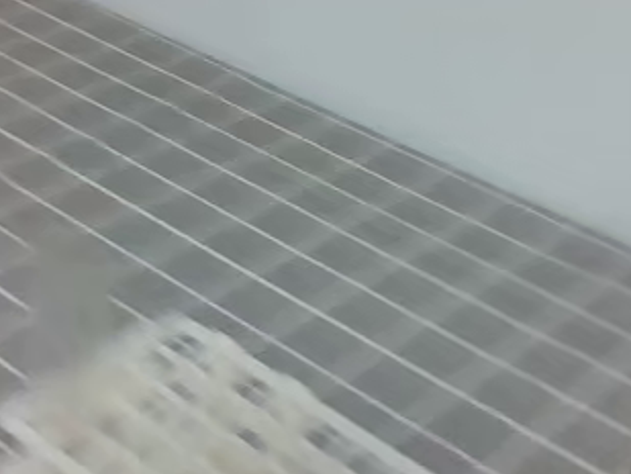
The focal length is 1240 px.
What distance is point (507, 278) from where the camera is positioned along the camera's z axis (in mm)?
721

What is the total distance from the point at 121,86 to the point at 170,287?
0.257m

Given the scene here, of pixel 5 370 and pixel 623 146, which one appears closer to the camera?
pixel 5 370

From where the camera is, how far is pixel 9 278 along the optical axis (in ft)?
2.157

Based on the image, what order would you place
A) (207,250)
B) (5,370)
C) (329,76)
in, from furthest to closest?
(329,76), (207,250), (5,370)

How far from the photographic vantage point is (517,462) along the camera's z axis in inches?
22.88

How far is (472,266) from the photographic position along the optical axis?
28.75 inches

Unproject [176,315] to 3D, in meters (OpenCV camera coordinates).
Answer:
(-0.073, 0.042, 0.653)

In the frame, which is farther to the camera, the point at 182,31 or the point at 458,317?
the point at 182,31

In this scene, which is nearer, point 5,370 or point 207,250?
point 5,370

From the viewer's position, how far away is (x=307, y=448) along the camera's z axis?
0.492 m

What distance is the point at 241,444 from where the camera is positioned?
487mm

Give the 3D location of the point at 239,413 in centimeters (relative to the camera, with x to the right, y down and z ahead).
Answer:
(-3.1, 7.3, 50.6)

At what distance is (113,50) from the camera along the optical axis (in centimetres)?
93.7

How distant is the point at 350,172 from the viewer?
0.819 m

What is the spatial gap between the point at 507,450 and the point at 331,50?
384 mm

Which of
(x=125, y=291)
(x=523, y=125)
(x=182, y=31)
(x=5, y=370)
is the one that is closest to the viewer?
(x=5, y=370)

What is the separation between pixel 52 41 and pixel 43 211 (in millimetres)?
250

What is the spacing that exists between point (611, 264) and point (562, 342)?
0.314 ft

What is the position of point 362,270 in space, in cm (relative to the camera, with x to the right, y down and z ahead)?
(2.7, 1.9, 71.5)

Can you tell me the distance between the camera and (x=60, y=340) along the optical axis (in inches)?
24.34

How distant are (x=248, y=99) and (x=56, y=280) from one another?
0.280 meters

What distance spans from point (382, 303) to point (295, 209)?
0.110 meters
